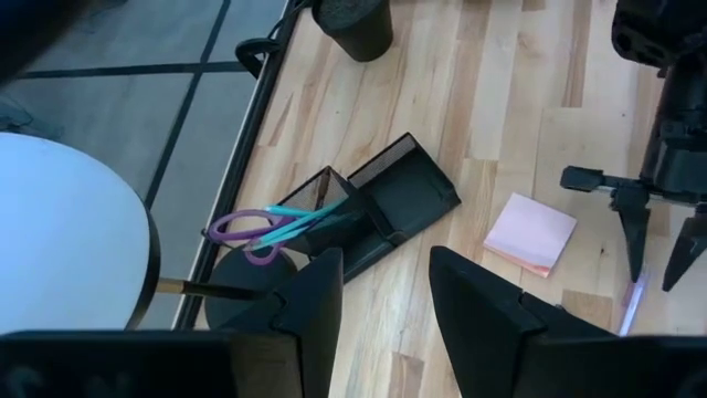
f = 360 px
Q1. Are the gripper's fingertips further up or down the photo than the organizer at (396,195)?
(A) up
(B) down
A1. B

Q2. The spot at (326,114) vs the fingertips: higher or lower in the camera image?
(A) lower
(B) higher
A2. B

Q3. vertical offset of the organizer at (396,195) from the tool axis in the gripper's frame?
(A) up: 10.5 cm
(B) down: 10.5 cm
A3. B

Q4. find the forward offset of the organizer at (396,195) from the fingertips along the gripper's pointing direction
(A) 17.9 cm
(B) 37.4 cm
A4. B

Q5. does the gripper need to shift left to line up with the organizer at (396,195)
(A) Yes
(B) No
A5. B

